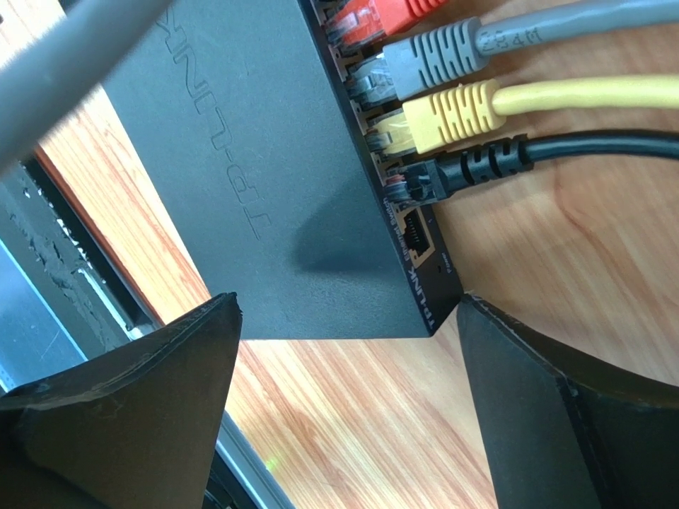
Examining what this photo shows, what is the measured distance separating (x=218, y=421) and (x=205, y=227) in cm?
7.0

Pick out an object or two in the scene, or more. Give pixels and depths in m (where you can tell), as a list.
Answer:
- black plug (457,170): 0.114 m
- yellow plug (447,112): 0.107 m
- red plug (383,16)
- grey plug (426,53): 0.103 m

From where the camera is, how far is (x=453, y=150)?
11.7 centimetres

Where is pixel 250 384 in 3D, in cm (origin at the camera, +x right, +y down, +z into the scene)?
(-5.0, 7.4, 26.1)

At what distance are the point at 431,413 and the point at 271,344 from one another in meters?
0.09

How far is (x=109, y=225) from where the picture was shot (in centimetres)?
27.5

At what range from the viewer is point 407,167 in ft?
0.40

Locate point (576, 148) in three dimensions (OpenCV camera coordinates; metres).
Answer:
(0.055, -0.025, 0.104)

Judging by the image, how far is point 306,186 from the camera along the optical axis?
0.437ft

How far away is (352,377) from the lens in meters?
0.20

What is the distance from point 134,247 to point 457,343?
19.8cm

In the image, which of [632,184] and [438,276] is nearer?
[632,184]

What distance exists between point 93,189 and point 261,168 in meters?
0.17

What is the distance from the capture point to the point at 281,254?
152 millimetres

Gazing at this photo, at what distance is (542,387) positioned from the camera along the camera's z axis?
0.08 m

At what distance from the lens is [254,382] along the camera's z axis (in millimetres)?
258

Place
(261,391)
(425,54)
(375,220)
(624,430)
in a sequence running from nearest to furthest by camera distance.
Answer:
(624,430), (425,54), (375,220), (261,391)

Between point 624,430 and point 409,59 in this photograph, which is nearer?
point 624,430
